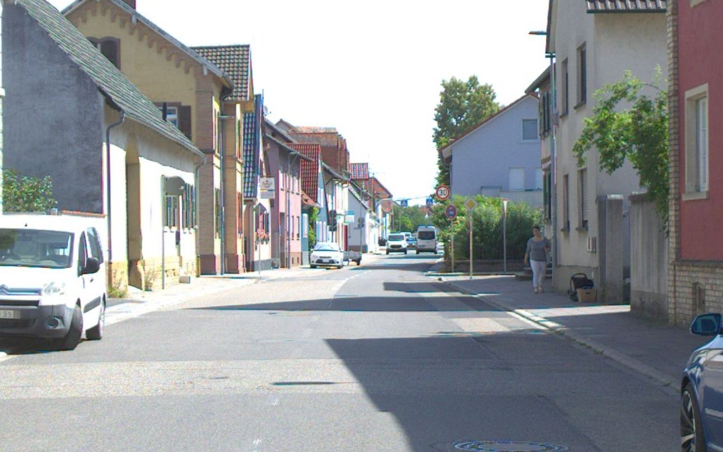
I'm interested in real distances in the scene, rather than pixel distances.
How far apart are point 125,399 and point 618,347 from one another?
9368 millimetres

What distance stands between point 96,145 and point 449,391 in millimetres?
31219

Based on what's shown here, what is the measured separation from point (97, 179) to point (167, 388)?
30214mm

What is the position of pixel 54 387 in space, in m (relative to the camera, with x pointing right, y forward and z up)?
(-2.94, 20.58, -1.54)

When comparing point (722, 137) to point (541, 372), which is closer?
point (541, 372)

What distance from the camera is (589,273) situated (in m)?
49.1

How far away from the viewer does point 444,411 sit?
1767 centimetres

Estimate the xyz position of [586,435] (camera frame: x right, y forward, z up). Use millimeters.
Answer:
(1621, 15570, -1497)

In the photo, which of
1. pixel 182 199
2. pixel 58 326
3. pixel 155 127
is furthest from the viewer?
pixel 182 199

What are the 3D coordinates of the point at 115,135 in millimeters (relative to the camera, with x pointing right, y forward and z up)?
(-5723, 50048, 2081)

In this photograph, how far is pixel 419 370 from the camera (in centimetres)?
2205

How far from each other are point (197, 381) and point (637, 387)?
4269 mm

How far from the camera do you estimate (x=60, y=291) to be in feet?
90.9

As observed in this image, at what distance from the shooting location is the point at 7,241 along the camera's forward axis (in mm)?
30101

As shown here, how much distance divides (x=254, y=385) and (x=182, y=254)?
4157 cm

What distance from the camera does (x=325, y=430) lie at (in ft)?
52.0

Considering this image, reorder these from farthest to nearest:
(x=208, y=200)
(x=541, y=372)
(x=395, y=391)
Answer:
(x=208, y=200) → (x=541, y=372) → (x=395, y=391)

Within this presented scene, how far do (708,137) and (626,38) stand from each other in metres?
12.6

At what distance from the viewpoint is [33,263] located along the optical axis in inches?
1110

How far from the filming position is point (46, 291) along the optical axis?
90.8 ft

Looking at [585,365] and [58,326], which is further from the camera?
[58,326]

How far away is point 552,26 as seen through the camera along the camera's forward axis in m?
54.2

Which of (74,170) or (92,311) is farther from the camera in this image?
(74,170)
